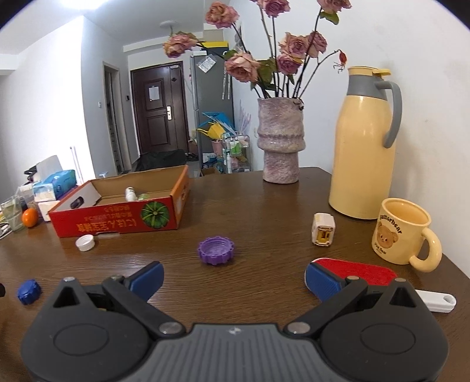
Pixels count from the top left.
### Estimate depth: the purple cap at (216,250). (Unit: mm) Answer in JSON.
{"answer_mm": 326}

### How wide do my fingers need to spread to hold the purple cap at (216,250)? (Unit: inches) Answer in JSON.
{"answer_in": 2.1}

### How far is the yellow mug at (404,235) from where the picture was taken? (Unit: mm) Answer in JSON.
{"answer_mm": 250}

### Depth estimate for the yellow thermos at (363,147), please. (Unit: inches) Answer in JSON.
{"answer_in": 13.6}

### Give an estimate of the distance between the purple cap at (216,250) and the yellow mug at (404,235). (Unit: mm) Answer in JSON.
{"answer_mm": 288}

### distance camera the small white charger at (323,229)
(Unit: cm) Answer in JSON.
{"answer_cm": 32.7}

